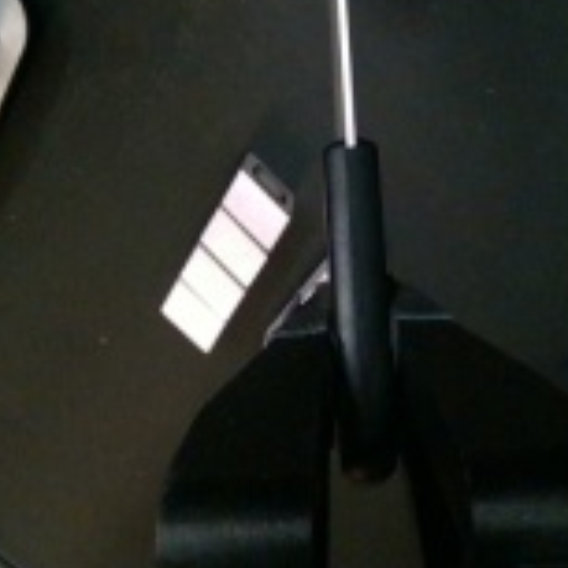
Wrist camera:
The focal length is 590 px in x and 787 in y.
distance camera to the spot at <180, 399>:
16.9 inches.
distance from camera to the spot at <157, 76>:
14.3 inches.
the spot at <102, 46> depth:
14.3 inches.
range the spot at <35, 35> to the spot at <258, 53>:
5.5 inches.
